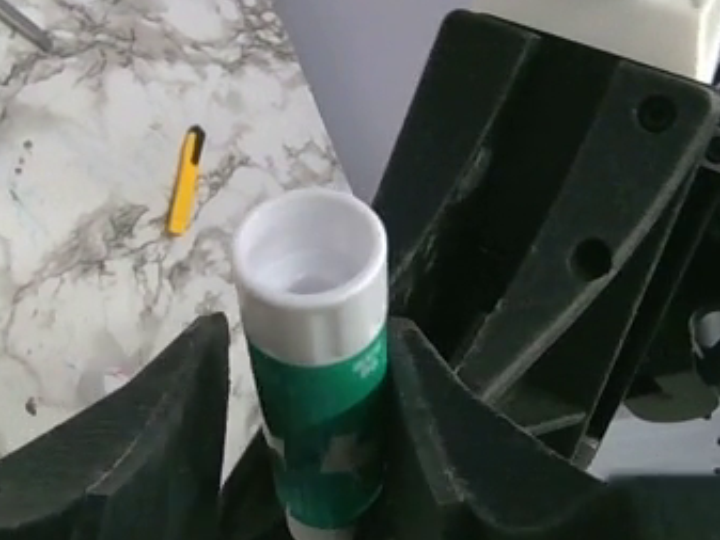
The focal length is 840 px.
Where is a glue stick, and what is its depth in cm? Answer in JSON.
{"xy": [308, 252], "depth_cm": 11.0}
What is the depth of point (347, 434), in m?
0.12
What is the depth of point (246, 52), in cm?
75.0
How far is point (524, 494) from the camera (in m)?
0.07
